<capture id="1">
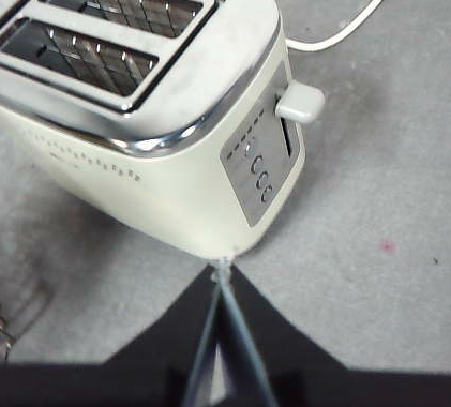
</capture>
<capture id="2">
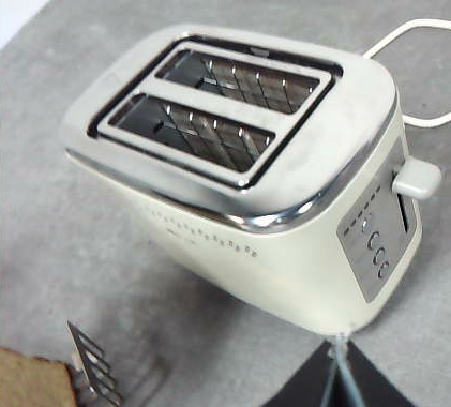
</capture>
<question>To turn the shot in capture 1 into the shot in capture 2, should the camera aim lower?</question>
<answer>No</answer>
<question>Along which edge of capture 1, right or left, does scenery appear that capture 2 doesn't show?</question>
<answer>Right</answer>
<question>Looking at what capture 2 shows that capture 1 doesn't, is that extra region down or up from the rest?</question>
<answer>Up</answer>
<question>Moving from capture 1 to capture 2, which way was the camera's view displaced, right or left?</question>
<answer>Left</answer>
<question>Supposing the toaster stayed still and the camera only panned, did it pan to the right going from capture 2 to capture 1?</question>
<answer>Yes</answer>
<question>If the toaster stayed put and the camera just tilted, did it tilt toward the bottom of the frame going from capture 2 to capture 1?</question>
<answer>Yes</answer>
